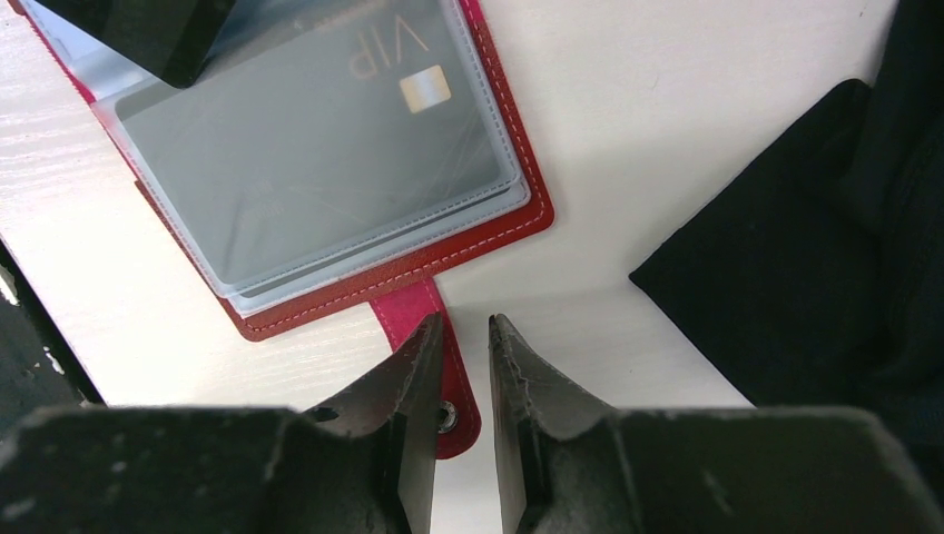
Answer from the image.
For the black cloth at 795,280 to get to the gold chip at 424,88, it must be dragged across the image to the left.
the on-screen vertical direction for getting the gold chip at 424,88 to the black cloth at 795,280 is down
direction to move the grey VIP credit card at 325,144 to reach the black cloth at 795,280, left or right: right
